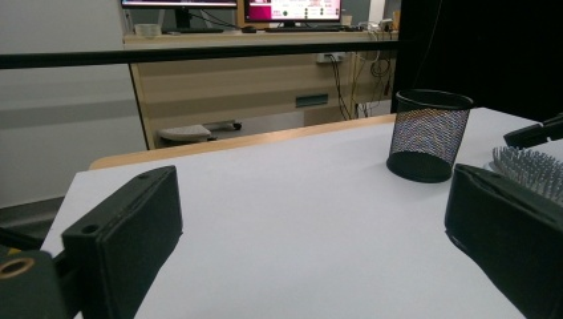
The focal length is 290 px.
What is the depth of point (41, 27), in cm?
103.6
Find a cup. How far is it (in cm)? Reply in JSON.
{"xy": [433, 110], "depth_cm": 32.6}
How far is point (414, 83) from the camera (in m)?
1.458
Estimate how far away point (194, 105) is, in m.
1.425
